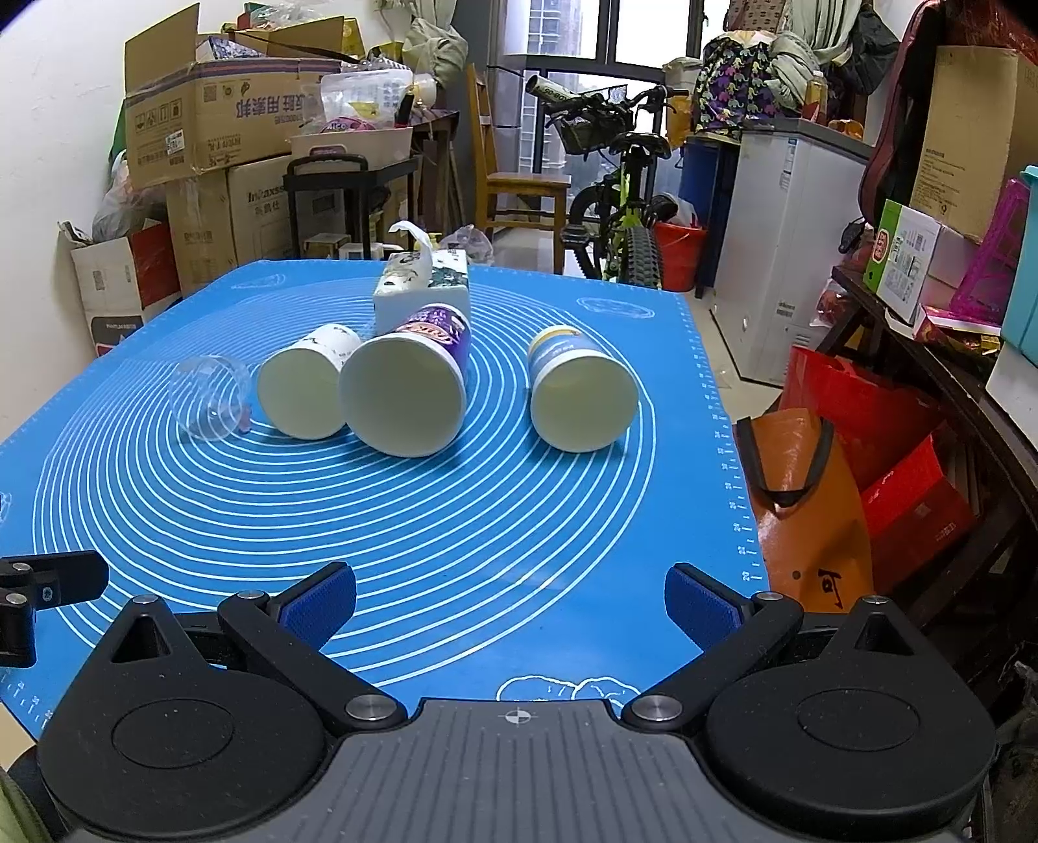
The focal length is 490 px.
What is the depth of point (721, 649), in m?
0.070
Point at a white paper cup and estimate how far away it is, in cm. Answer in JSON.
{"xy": [309, 383], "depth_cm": 29.0}
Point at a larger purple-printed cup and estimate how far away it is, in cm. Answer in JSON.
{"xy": [409, 383], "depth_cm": 27.5}
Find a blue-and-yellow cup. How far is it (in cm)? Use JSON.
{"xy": [578, 393], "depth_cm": 29.3}
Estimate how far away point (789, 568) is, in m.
0.512
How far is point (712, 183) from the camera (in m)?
1.672
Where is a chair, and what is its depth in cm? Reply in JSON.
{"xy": [519, 181], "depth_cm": 167.0}
